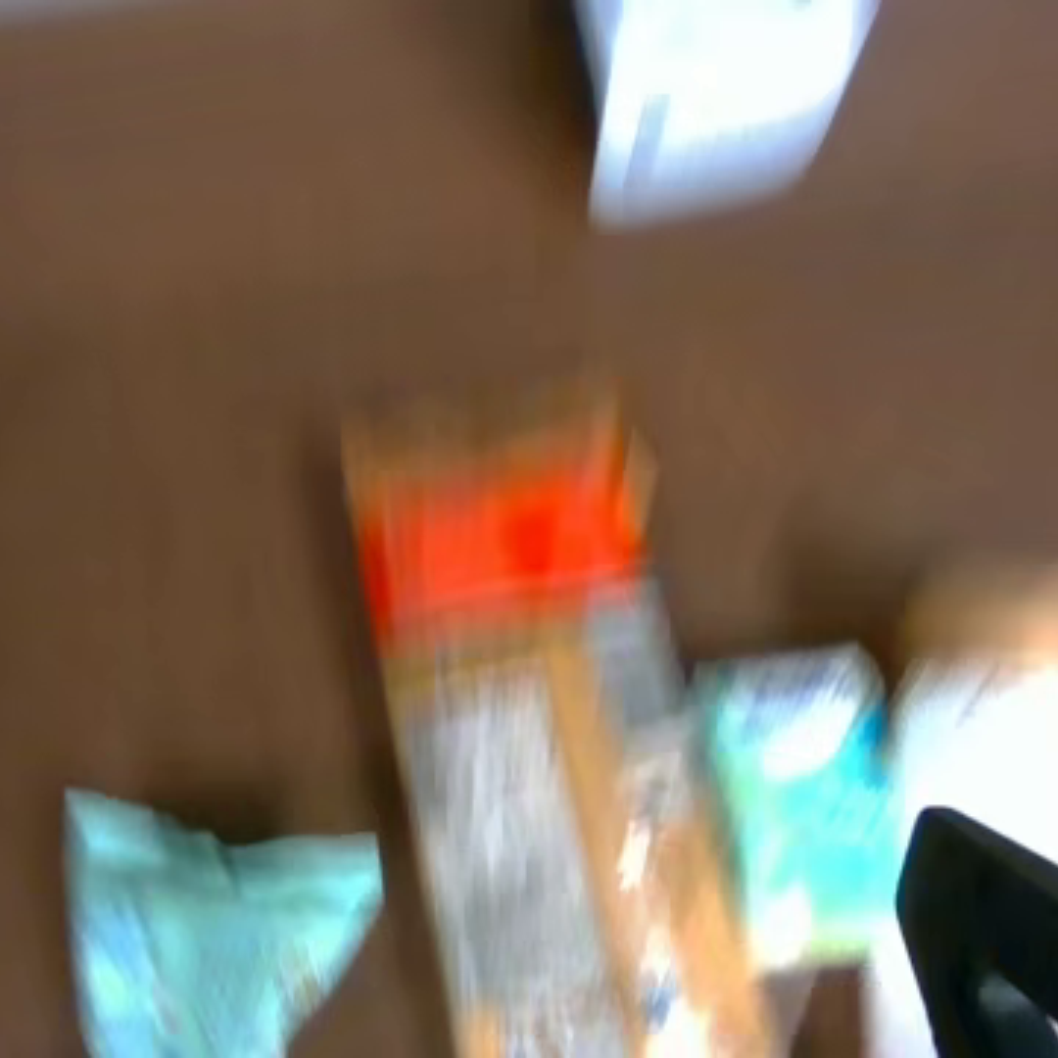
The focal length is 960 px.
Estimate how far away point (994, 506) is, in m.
0.32
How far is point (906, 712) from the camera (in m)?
0.27
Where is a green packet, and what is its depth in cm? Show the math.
Position in the image: (792, 703)
Edge pixels: (723, 822), (892, 796)
Size in the image = √((892 − 723)² + (822 − 796)²) = 171 px
Real size ≈ 4.7 cm
Depth = focal length × real size ÷ size in the image = 960 × 4.7 ÷ 171 = 26.4 cm
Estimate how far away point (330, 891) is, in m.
0.25
